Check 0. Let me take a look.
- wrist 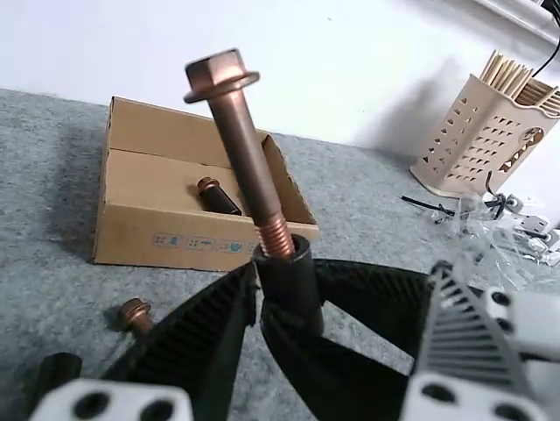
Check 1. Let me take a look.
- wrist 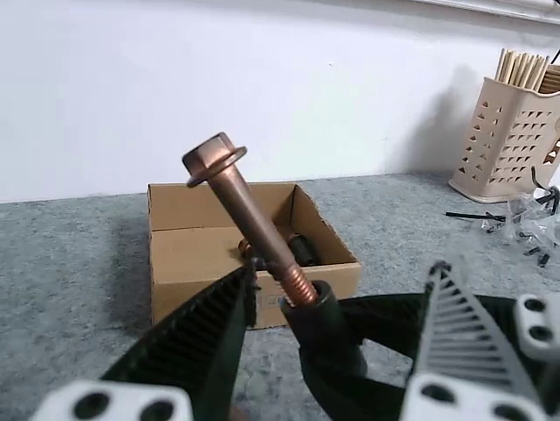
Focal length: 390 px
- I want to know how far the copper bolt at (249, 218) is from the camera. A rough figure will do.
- 12 cm
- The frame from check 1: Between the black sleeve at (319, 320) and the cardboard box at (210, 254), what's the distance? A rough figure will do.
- 25 cm
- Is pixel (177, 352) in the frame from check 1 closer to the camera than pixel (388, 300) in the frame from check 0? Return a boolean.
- true
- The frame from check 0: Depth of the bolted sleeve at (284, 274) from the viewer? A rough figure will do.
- 12 cm
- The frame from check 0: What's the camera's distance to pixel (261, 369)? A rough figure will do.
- 24 cm
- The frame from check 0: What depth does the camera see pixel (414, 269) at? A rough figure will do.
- 39 cm
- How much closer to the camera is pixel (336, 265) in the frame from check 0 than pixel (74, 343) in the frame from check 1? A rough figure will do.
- 12 cm
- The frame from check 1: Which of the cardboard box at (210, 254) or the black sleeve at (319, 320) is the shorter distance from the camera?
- the black sleeve
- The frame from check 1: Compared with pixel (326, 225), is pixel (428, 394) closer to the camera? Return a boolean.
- true
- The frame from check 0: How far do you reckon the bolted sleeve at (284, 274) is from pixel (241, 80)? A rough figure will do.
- 6 cm
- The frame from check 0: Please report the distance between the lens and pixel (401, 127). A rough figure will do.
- 62 cm
